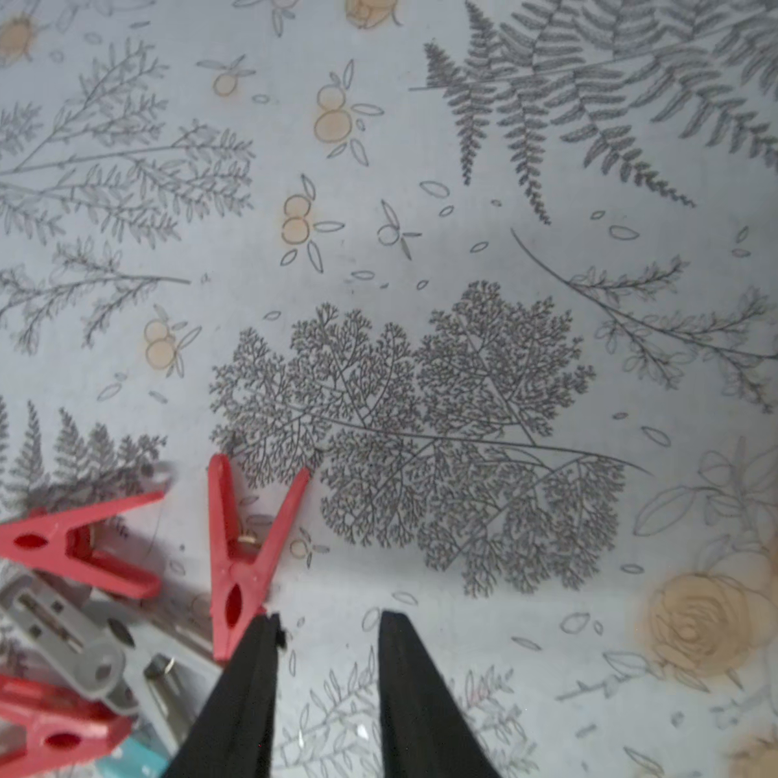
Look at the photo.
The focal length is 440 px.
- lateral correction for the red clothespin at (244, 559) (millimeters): 26 left
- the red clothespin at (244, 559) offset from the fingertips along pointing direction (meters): 0.034
